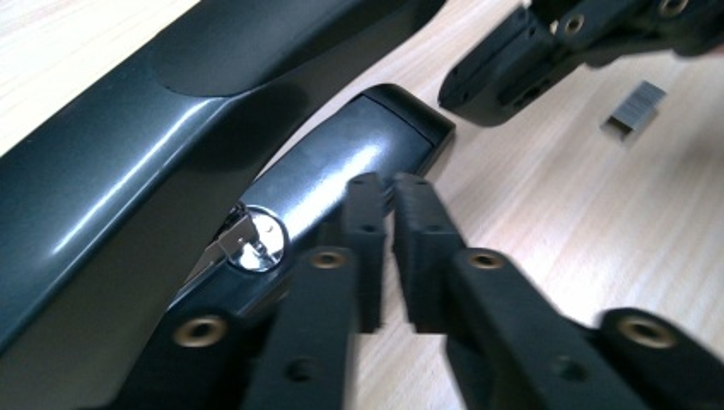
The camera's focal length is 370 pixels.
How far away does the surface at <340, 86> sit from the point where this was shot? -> 9.2 cm
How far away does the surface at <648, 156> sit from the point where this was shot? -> 17.7 cm
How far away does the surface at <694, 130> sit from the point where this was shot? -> 18.4 cm
